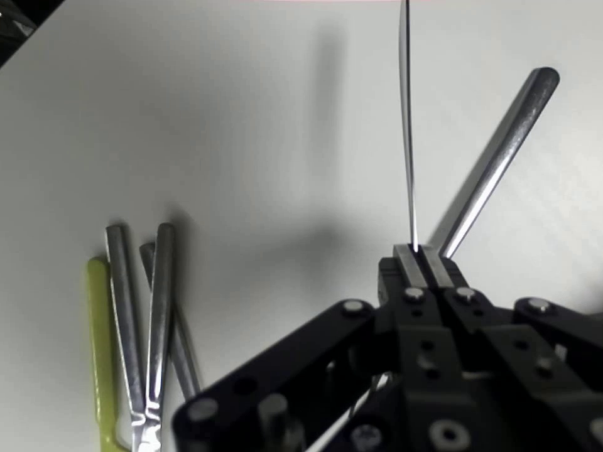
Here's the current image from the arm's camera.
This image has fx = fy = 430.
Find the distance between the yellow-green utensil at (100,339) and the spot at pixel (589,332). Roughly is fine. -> 0.25 m
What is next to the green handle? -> Silver metal utensils
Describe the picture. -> A black gripper holds a thin metal utensil above a pale surface, with another metal handle behind it and a group of silver utensils and a yellow-green one to the left.
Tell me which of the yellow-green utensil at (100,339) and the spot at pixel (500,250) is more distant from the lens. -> The yellow-green utensil at (100,339)
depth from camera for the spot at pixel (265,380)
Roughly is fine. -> 0.09 m
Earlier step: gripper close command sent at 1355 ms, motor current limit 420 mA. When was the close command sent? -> 1355 ms
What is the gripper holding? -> A thin metal utensil
